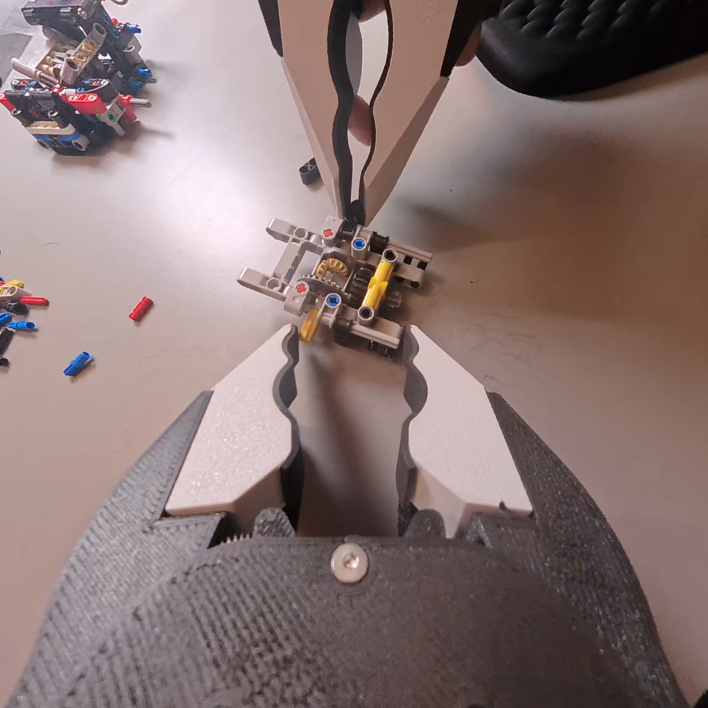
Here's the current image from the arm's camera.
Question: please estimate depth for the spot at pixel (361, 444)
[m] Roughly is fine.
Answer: Depth: 0.14 m.

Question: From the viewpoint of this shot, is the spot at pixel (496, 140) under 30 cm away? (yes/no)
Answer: Yes.

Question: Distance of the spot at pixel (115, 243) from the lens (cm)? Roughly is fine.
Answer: Somewhere near 20 cm.

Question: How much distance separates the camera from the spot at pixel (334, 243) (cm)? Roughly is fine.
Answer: Estimated at 15 cm.

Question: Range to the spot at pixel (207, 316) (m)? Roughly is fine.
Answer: The camera is 0.17 m from the spot at pixel (207, 316).

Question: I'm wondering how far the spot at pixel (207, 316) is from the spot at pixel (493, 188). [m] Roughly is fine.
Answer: Estimated: 0.18 m.

